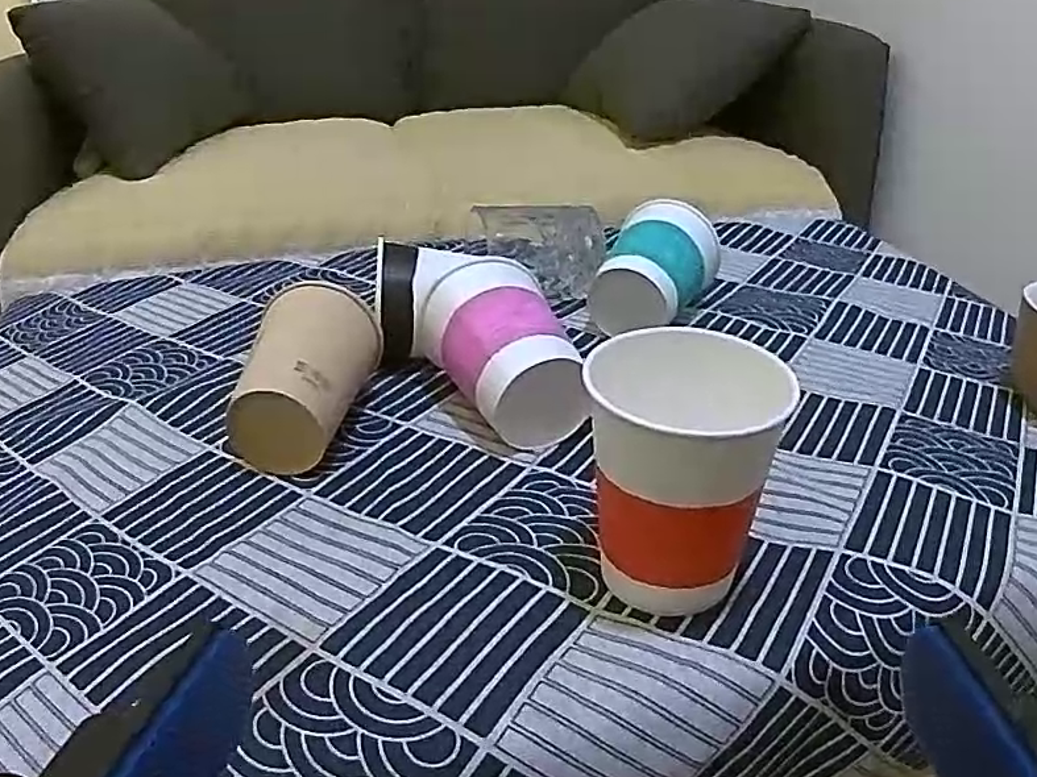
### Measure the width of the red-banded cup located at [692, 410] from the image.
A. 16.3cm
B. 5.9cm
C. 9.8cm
B.

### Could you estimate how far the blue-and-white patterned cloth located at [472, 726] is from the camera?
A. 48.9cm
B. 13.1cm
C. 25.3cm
C.

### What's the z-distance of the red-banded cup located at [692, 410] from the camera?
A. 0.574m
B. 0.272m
B.

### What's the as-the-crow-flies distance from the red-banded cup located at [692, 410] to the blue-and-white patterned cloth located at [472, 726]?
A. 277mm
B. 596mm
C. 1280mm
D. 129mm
D.

